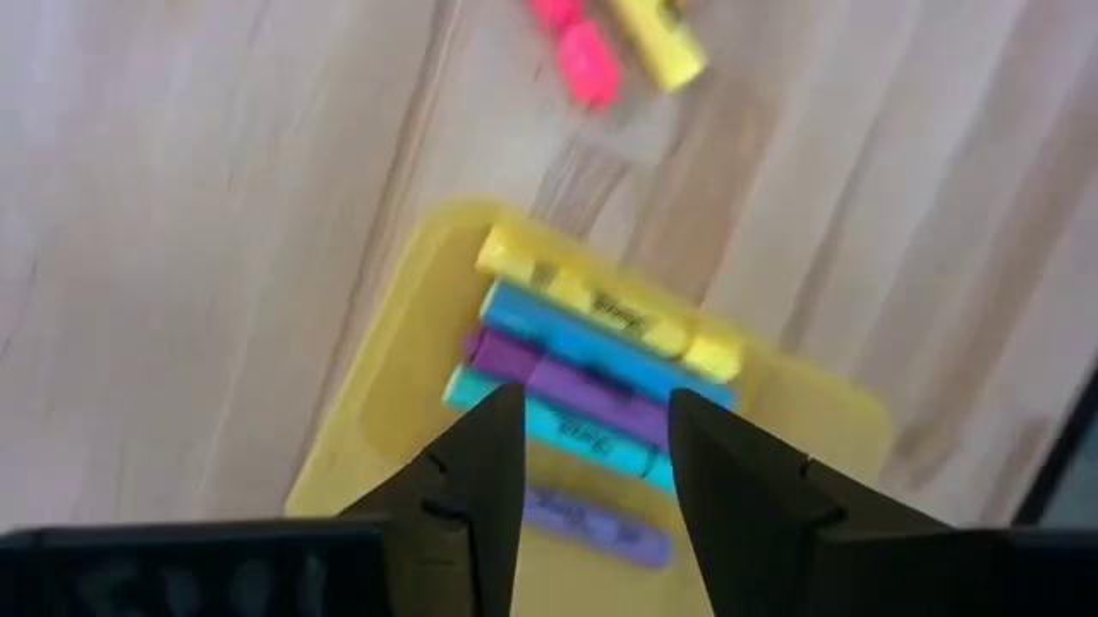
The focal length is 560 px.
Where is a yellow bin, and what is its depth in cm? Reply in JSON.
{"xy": [386, 417], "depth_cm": 23.2}
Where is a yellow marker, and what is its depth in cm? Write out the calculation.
Pixel: (608, 300)
Edges: (486, 242), (739, 364)
Span in pixels = √((739 − 486)² + (364 − 242)²) = 281 px
True span ≈ 11.9 cm
Distance from the camera = focal length × true span / span in pixels = 560 × 11.9 / 281 = 23.7 cm
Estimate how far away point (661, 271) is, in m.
0.241
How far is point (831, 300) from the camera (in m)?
0.260
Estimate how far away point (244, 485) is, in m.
0.228
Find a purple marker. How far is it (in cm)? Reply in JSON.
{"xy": [561, 515], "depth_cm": 23.6}
